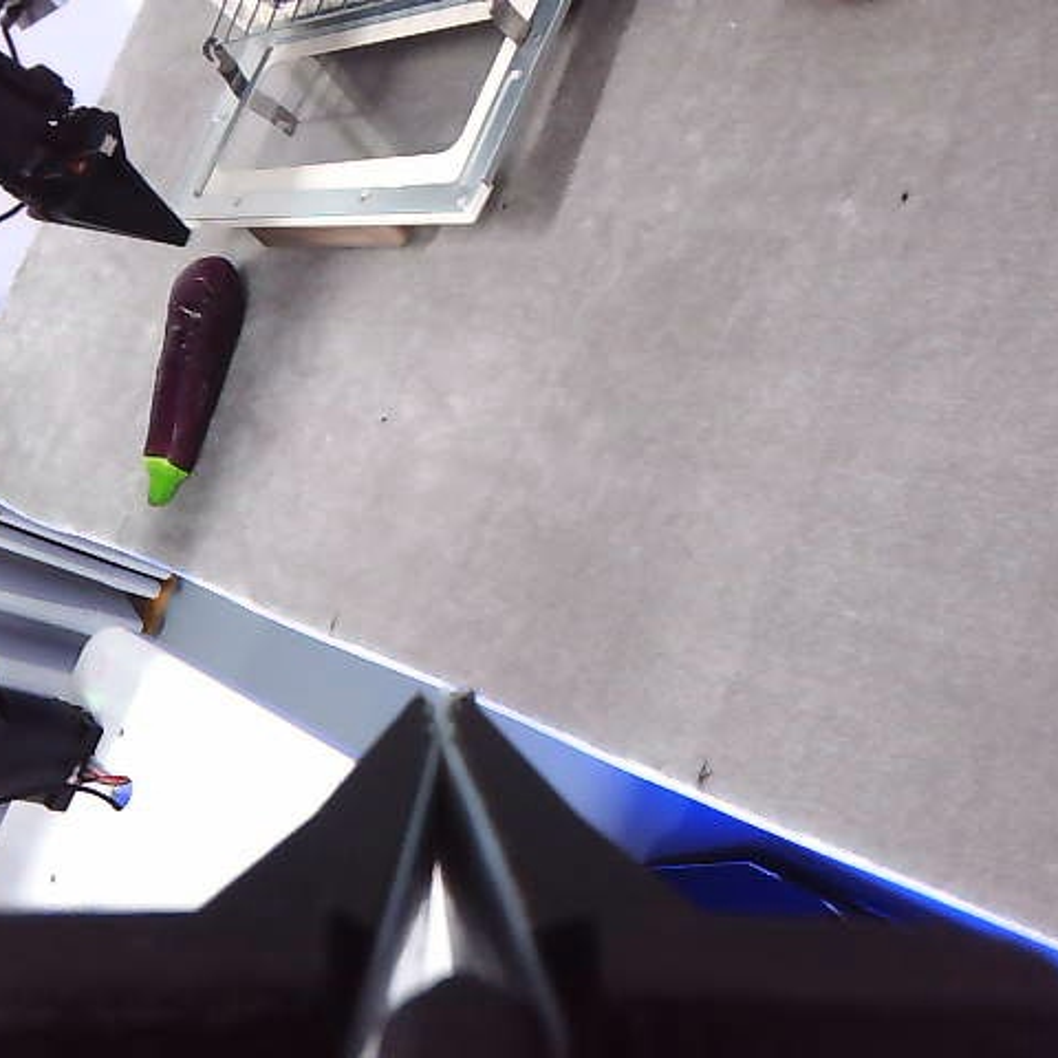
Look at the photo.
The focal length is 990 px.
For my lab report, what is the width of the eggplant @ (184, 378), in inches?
1.7 inches.
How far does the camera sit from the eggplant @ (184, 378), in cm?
64.0 centimetres.
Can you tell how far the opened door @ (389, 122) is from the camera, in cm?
65.1 centimetres.
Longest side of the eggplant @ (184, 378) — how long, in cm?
16.2 centimetres.
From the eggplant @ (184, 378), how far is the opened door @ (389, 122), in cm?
21.4 centimetres.
